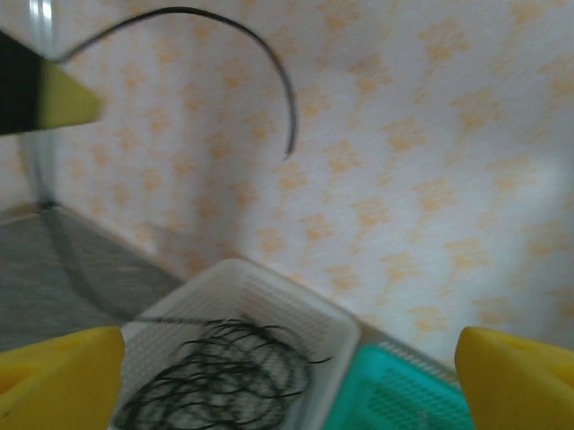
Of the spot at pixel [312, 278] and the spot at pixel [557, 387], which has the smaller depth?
The spot at pixel [557, 387]
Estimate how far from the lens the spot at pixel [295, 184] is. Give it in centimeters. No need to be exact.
57 cm
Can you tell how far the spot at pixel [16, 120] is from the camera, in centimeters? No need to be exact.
17 cm
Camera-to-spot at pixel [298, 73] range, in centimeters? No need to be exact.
51 cm
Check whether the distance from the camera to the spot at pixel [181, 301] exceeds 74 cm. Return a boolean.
False
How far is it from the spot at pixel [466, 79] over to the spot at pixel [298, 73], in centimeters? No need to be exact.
23 cm
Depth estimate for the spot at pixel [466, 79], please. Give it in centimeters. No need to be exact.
43 cm
